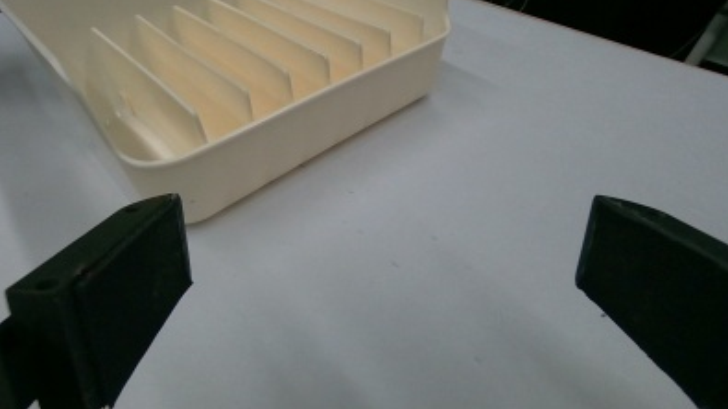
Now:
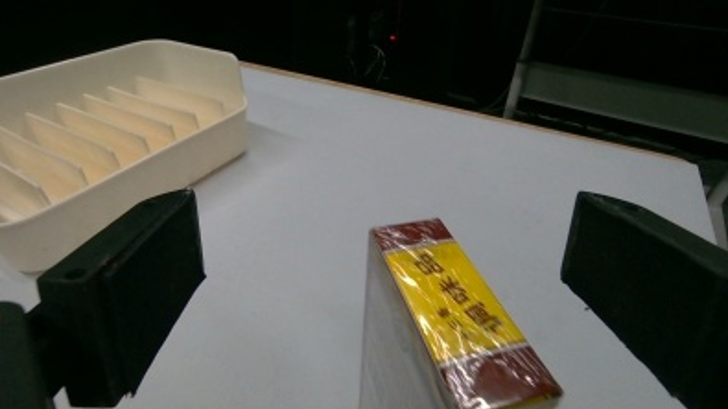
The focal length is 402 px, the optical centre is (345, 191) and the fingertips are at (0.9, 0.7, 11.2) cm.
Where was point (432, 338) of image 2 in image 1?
out of view
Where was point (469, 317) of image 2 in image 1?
out of view
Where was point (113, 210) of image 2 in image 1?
[275, 159]
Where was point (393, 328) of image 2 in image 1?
out of view
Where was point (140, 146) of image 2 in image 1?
[322, 71]
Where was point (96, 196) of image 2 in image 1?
[261, 135]
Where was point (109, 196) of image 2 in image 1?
[276, 137]
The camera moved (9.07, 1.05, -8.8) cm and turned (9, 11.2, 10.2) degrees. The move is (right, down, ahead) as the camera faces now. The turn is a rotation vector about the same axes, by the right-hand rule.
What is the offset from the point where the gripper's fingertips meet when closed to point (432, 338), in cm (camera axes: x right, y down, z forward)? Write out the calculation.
In image 1: out of view, so can't triangulate
Depth ≈ 9.1 cm
Right of the camera = (x − centre x) × depth ÷ focal length = (432 − 345) × 9.1 ÷ 402 = 2.0 cm
Down from the camera = (y − centre y) × depth ÷ focal length = (338 − 191) × 9.1 ÷ 402 = 3.3 cm
Offset = (right, down, depth) − fingertips = (2.0, 3.3, 9.1) − (0.9, 0.7, 11.2) = (1.1, 2.6, -2.1) cm
If I closed now, would that point be between the fingertips? no
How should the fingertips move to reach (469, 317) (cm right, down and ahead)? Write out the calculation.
In image 1: out of view, so can't triangulate
Depth ≈ 9.5 cm
Right of the camera = (x − centre x) × depth ÷ focal length = (469 − 345) × 9.5 ÷ 402 = 2.9 cm
Down from the camera = (y − centre y) × depth ÷ focal length = (317 − 191) × 9.5 ÷ 402 = 3.0 cm
Offset = (right, down, depth) − fingertips = (2.9, 3.0, 9.5) − (0.9, 0.7, 11.2) = (2.0, 2.3, -1.7) cm
If I closed now, would that point be between the fingertips? maybe
